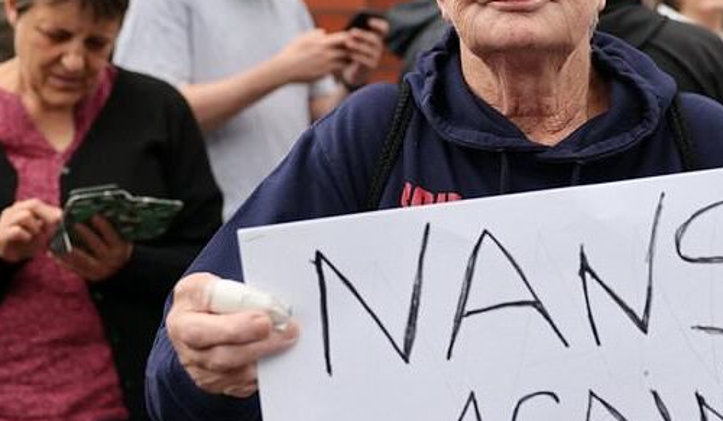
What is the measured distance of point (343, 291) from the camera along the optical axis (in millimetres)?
1728

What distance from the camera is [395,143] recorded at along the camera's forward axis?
1.92 metres

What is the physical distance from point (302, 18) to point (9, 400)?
1.72 metres

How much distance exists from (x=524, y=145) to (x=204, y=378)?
0.47 m

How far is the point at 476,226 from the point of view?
173cm

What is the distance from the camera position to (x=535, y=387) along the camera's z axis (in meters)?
1.73

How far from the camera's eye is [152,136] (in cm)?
325

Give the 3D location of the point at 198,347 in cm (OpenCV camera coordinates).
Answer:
(-17, 15, 170)

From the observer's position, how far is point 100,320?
3149 mm

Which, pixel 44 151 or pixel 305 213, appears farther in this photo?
pixel 44 151

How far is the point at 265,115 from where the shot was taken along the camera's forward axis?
4.23 m

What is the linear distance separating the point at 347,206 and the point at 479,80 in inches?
8.9

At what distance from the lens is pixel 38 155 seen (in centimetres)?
319

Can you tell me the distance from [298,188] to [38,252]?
50.1 inches

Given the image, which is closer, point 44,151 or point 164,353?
point 164,353

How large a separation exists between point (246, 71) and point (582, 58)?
2259 mm

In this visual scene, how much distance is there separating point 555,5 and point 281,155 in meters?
2.45

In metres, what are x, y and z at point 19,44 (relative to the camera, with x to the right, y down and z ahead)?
(-0.67, -0.33, 3.19)

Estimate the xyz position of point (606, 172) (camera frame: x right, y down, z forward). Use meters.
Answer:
(0.30, -0.05, 1.91)

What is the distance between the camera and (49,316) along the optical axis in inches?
124

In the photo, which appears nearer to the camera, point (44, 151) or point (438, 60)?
point (438, 60)
